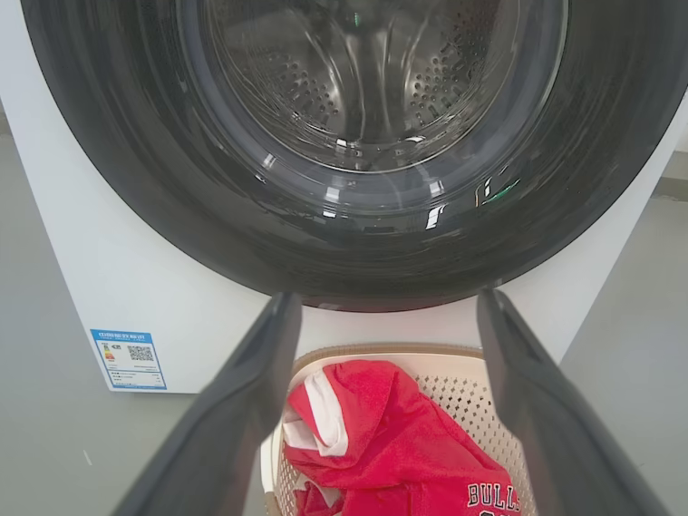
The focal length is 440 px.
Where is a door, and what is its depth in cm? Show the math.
Position in the image: (624, 96)
Opposite edges: (61, 113), (675, 113)
Size in the image = 675 - 61 = 614 px
Actual size ≈ 49.4 cm
Depth = focal length * actual size / size in the image = 440 * 49.4 / 614 = 35.4 cm
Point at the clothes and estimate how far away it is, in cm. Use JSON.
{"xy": [397, 460], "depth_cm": 47.6}
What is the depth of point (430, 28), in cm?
37.6
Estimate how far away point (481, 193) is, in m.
0.428
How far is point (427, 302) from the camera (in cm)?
46.9
